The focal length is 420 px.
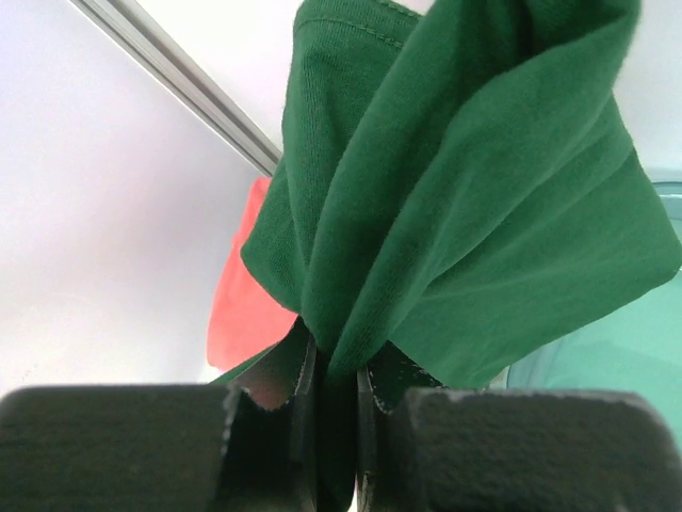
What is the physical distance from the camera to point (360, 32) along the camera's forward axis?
10.3cm

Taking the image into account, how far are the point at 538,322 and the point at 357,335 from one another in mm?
142

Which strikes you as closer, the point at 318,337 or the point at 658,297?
the point at 318,337

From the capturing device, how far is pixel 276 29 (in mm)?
346

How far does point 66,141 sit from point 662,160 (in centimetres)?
49.8

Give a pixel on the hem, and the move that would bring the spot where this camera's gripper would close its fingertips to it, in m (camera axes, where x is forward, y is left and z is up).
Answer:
(352, 22), offset (-0.047, -0.004, 0.076)

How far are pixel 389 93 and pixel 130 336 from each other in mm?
466

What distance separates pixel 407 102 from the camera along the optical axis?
0.324 feet

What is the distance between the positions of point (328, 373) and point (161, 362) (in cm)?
48.4

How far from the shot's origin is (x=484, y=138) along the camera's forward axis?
104 mm

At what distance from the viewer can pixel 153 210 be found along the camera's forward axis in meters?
0.459

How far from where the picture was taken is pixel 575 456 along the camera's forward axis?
0.030 metres

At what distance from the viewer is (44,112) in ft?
1.149

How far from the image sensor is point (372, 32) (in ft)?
0.339

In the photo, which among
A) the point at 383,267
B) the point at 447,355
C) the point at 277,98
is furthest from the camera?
the point at 277,98

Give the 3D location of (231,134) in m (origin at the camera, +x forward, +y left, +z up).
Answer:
(0.510, 0.137, 0.156)

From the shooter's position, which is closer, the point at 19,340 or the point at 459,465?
the point at 459,465

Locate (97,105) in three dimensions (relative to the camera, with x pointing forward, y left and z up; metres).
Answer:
(0.384, 0.229, 0.146)

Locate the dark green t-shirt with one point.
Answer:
[469,214]
